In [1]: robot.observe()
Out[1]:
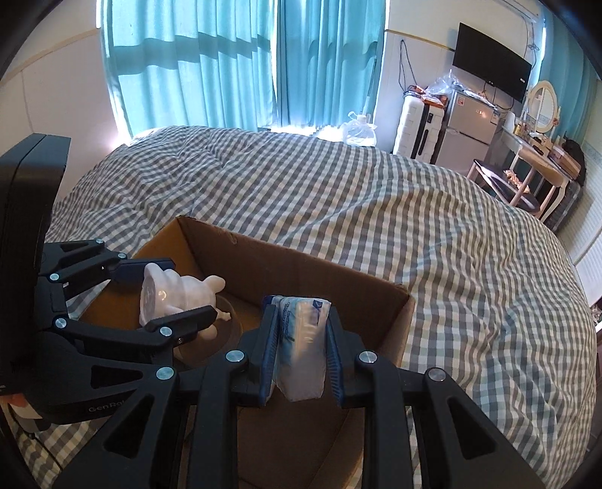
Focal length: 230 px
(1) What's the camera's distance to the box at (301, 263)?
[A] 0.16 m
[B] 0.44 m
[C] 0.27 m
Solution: [A]
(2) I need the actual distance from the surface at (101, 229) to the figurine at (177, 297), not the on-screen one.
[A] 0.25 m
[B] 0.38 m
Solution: [A]
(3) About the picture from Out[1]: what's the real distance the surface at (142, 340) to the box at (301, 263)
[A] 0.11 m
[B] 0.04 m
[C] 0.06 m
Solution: [A]
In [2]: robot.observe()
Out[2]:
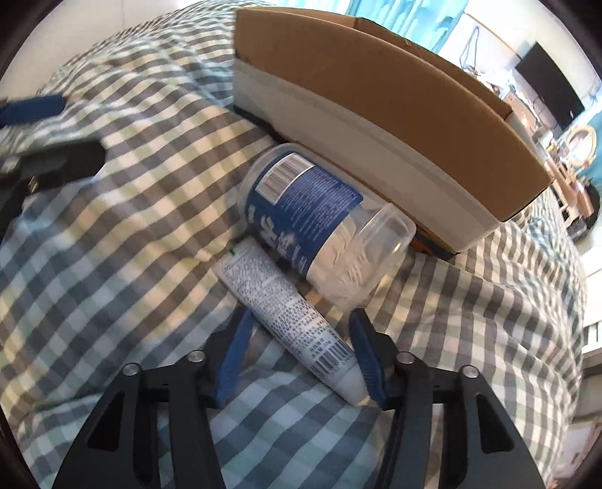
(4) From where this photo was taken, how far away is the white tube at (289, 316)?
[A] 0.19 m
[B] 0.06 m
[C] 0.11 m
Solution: [C]
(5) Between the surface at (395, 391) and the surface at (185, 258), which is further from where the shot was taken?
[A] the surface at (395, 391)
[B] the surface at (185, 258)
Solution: [B]
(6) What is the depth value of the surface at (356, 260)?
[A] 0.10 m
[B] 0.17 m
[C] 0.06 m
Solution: [A]
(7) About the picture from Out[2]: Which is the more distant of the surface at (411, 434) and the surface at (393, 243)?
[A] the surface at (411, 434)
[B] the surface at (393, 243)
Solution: [B]
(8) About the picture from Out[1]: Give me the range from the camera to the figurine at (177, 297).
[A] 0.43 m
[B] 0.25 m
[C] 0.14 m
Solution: [C]
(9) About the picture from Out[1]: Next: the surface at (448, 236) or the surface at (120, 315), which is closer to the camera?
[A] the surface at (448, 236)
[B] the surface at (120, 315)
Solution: [B]
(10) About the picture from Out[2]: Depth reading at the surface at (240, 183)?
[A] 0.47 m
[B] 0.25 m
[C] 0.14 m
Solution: [C]
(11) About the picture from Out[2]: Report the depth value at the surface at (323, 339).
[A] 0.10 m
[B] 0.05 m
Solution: [A]
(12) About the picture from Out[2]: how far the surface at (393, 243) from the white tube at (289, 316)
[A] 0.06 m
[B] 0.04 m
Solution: [A]
